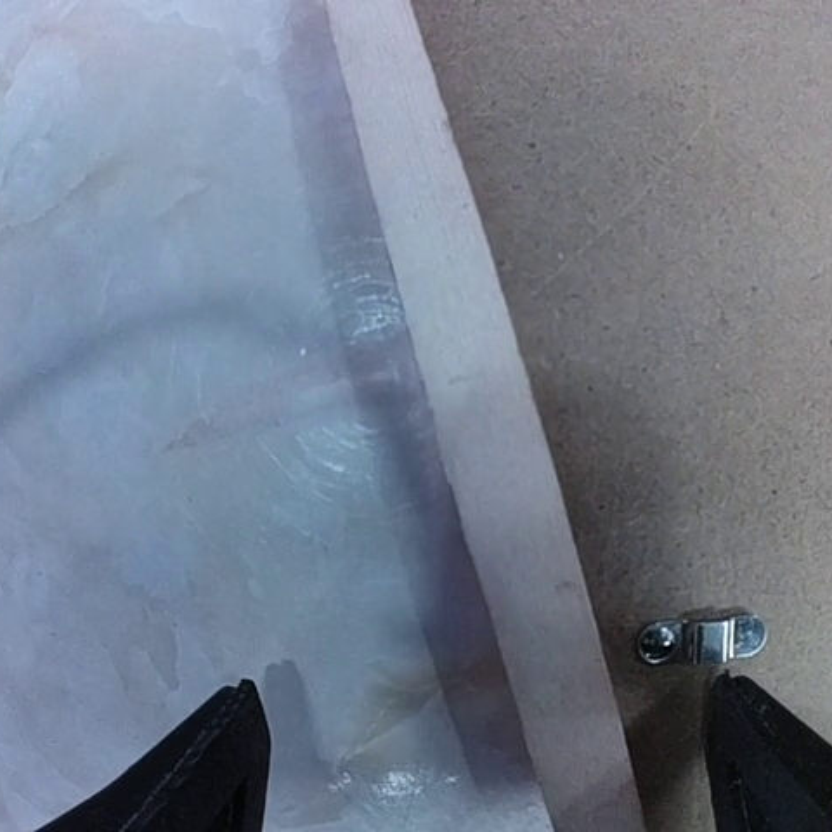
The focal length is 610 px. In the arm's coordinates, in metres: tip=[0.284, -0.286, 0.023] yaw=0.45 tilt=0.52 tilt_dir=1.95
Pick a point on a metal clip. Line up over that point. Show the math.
Metal clip: pixel (701, 637)
Going straight down, the gripper lands at: (480, 692)
Offset right in the picture ≈ 0.038 m
Offset up in the picture ≈ 0.013 m
Picture right, in the arm's axes = (cos(yaw), sin(yaw)) = (cos(0.45), sin(0.45)) = (0.900, 0.435)
Picture up, in the arm's axes = (-sin(yaw), cos(yaw)) = (-0.435, 0.900)
Move = offset right · picture right + offset up · picture up = 0.038 · (0.900, 0.435) + 0.013 · (-0.435, 0.900) = (0.029, 0.028) m
Goal = tip + move = (0.284, -0.286) + (0.029, 0.028) = (0.313, -0.258) m
Length of the move = √(0.029² + 0.028²) = 0.040 m
Lined up before the move (within 0.02 m)? 0.040 ≥ 0.02, so no
